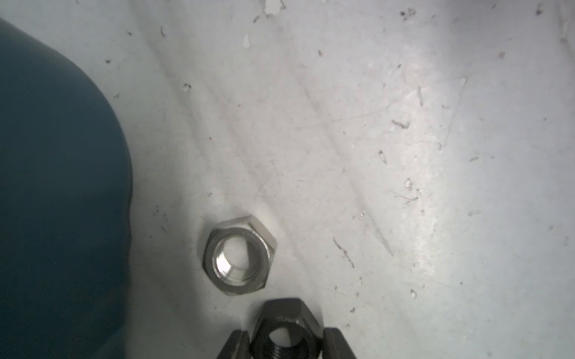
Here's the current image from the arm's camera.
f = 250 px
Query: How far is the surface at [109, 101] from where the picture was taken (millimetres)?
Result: 90 mm.
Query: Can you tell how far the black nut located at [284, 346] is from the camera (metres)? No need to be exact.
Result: 0.09 m.
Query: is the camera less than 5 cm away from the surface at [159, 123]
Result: Nope.
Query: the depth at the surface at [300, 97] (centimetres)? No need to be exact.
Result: 9 cm.
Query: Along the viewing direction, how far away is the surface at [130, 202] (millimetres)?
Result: 91 mm.
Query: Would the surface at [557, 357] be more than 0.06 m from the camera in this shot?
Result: Yep.
